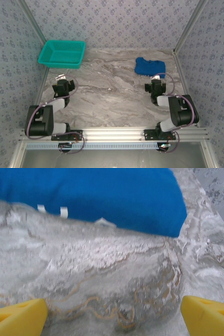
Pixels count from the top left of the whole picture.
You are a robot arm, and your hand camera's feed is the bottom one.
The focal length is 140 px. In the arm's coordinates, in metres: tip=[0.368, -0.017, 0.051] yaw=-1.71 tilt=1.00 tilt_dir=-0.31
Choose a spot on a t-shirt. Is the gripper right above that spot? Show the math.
T-shirt: at (105, 195)
Where the gripper would land: (104, 310)
Error right in the picture ≈ -0.009 m
Error up in the picture ≈ 0.097 m
Picture right, in the arm's axes = (cos(yaw), sin(yaw)) = (cos(-1.71), sin(-1.71)) = (-0.139, -0.990)
Picture up, in the arm's axes = (-sin(yaw), cos(yaw)) = (0.990, -0.139)
Move = error right * picture right + error up * picture up = -0.009 * (-0.139, -0.990) + 0.097 * (0.990, -0.139) = (0.097, -0.005) m
New position = tip + move = (0.368, -0.017) + (0.097, -0.005) = (0.465, -0.022) m
Length of the move = sqrt(0.097^2 + (-0.005)^2) = 0.097 m
Lined up (within 0.02 m)? 0.097 >= 0.02, so no
